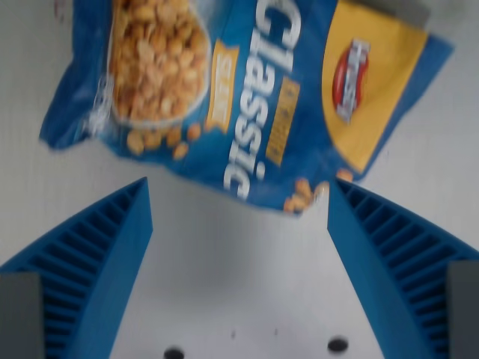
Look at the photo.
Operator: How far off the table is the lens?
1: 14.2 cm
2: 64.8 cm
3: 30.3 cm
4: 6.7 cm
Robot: 3
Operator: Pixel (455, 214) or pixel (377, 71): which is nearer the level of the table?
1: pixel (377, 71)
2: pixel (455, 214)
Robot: 2
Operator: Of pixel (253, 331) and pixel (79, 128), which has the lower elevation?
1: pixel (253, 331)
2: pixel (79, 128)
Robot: 1
